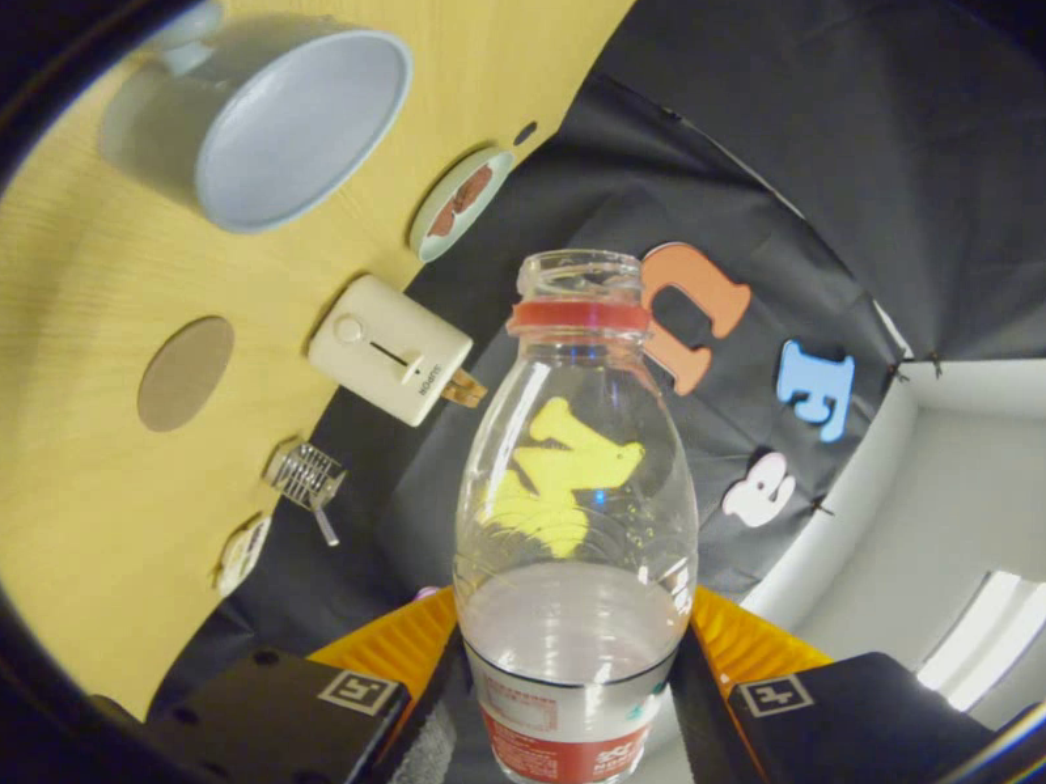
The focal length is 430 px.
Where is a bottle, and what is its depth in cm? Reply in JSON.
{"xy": [576, 499], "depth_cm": 8.4}
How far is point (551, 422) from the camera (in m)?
0.086
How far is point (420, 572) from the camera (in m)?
0.859
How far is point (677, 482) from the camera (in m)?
0.091
